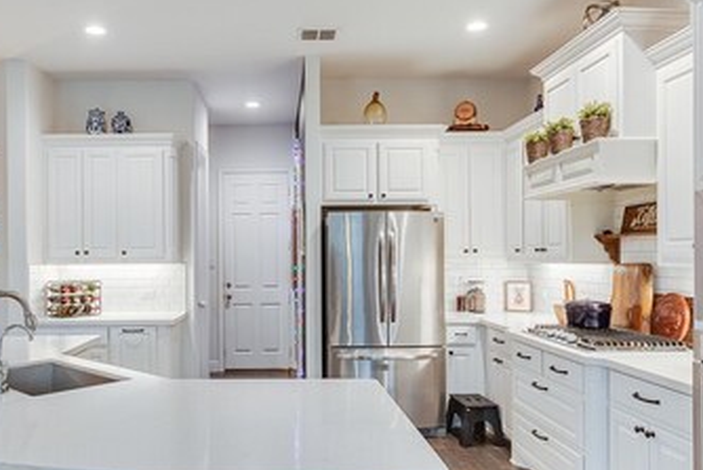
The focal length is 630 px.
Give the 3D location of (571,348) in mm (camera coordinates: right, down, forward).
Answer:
(1127, 597, 3465)

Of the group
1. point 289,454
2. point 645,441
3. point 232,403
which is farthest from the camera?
point 645,441

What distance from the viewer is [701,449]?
2361mm

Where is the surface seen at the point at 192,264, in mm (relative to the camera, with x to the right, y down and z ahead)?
(-1422, 261, 5410)

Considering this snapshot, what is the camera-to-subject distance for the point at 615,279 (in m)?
4.08

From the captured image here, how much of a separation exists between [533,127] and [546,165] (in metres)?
0.71

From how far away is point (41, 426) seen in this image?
5.59 ft

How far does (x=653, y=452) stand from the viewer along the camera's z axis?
2878mm

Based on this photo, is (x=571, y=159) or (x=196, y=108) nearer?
(x=571, y=159)

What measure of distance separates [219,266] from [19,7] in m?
3.93

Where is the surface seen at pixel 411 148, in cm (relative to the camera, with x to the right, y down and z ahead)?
(44, -67, 495)

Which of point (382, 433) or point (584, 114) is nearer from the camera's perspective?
point (382, 433)

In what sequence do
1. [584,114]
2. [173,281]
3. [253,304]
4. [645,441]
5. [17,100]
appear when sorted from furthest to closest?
[253,304] → [173,281] → [17,100] → [584,114] → [645,441]

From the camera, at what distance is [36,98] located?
474 cm

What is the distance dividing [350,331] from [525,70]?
8.75ft

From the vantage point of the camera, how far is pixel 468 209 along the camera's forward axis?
5228 mm

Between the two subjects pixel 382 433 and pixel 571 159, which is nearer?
pixel 382 433

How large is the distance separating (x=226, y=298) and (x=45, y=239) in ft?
8.25

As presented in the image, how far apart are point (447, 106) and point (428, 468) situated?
4.53 meters

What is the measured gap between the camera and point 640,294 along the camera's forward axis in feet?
12.7

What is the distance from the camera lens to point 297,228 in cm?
584

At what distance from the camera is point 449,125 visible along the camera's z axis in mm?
5536

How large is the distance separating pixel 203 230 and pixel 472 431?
10.3 ft
